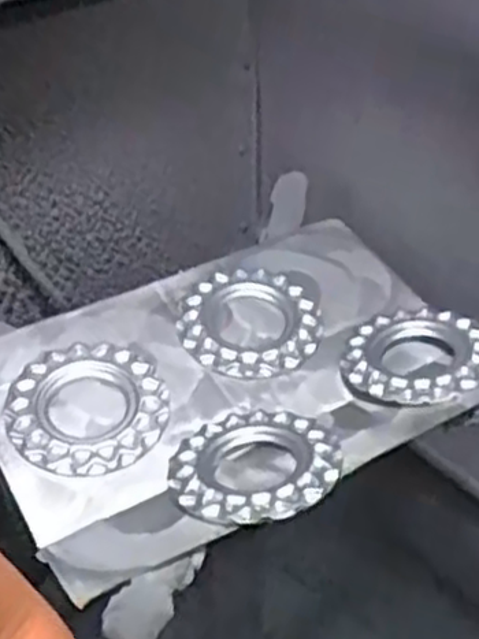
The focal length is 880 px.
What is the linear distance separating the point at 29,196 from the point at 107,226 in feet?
0.528

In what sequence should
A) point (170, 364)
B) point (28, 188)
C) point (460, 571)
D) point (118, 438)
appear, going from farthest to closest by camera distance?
point (460, 571)
point (28, 188)
point (170, 364)
point (118, 438)

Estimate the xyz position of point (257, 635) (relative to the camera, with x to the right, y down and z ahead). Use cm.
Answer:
(3.2, 54.5, 151.1)

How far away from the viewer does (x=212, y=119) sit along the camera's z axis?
5.053 ft

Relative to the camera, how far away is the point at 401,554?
1605 mm

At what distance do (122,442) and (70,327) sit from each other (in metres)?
0.189

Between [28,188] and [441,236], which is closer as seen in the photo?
[28,188]

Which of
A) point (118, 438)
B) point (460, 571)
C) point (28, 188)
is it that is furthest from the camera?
point (460, 571)

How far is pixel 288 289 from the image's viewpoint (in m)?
1.079

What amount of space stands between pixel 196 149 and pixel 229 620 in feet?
2.700

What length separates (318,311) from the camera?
105.4 cm

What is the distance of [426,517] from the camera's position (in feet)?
5.068

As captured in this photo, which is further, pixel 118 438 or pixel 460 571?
pixel 460 571

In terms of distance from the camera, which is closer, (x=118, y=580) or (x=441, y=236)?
(x=118, y=580)

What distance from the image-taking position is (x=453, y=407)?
0.900m

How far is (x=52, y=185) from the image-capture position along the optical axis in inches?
49.30

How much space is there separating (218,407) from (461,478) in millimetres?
623

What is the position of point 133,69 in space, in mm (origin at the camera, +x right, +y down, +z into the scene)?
(-162, -383, 1352)

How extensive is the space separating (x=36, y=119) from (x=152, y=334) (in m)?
0.377

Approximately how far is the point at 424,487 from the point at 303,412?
0.638 metres

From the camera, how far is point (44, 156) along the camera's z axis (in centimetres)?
123.4

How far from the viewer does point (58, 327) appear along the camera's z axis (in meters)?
1.032

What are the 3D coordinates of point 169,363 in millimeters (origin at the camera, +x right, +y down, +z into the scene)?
(-81, 50, 1013)
